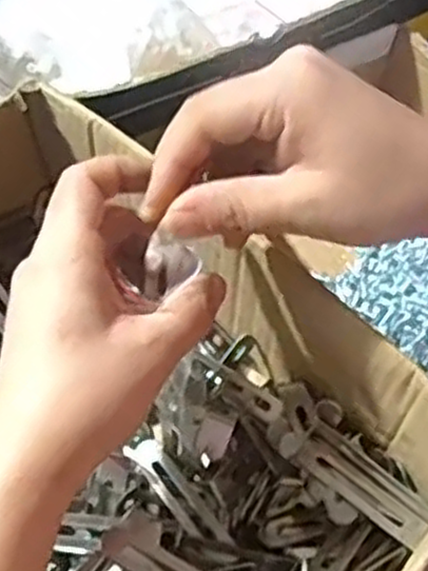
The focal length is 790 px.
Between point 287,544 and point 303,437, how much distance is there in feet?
0.16

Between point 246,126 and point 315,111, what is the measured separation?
1.01 inches

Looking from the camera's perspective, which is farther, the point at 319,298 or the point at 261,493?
the point at 261,493

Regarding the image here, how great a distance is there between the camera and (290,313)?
1.251ft

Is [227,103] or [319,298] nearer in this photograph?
[227,103]

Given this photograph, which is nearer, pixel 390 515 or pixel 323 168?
pixel 323 168

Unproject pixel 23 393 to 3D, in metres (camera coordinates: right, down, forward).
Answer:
(-0.067, 0.037, 0.282)

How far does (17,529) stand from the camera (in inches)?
10.58

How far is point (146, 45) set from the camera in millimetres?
492

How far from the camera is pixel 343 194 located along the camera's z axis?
0.28m

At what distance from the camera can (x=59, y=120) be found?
417 mm

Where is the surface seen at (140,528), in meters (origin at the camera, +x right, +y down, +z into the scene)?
(-0.034, 0.111, 0.378)

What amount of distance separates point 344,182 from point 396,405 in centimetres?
12.5

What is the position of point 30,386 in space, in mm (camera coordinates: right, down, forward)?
(-65, 35, 282)

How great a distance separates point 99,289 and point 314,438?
0.16m

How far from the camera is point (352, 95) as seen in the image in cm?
27.9

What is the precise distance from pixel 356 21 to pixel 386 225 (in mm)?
248

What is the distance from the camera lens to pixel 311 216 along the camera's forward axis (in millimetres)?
289

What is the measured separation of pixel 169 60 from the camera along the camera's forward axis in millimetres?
498

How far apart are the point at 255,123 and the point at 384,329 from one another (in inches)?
8.40

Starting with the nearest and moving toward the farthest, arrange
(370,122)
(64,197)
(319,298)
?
(370,122), (64,197), (319,298)

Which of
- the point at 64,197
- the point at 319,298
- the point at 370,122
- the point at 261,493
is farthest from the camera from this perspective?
the point at 261,493

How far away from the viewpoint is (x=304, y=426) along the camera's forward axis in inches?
16.00
